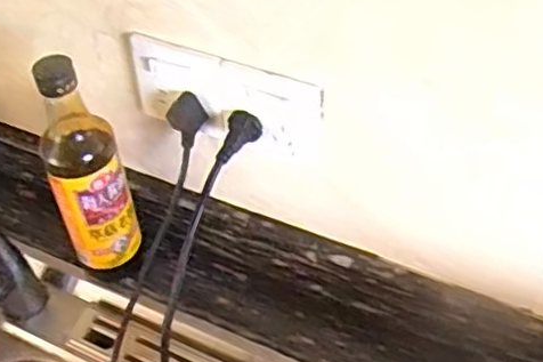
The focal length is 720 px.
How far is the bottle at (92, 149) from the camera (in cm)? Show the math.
Edges: (51, 54), (114, 270)
Real size ≈ 20.1 cm
Size in pixels = √((114 - 51)² + (270 - 54)²) = 225 px
Distance from the camera = focal length × real size / size in pixels = 720 × 20.1 / 225 = 64.3 cm
